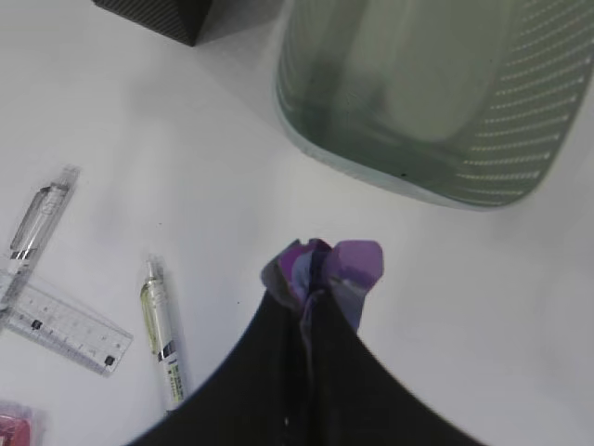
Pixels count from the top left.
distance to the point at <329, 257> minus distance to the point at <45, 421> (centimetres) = -17.6
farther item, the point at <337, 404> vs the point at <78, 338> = point at <78, 338>
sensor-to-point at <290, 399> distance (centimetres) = 9.8
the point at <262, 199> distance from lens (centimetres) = 30.9
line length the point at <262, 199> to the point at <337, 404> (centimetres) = 24.4
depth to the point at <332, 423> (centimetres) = 6.4
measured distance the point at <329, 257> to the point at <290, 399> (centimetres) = 3.4
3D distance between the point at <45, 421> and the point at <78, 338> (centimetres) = 5.6
